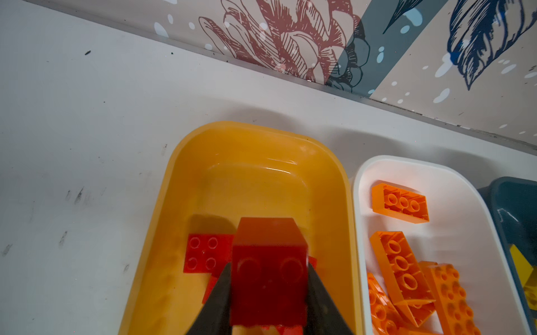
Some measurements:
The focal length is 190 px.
does moving the red brick at pixel column 268, row 234 to the yellow-orange tub at pixel column 261, row 133 mean bringing it closer to the camera or farther from the camera?

farther

When the red brick at pixel column 268, row 234 is the comparison point, does the sorted red bricks sit farther from the camera or closer to it?

farther

In this photo, is the sorted red bricks on the left or the right side of the gripper?

left

With respect to the picture, does the red brick at pixel column 268, row 234 head down or up to reach the yellow-orange tub at pixel column 261, row 133?

up

Should the sorted red bricks go down or up in the frame in order to reach the yellow-orange tub at pixel column 261, row 133?

up

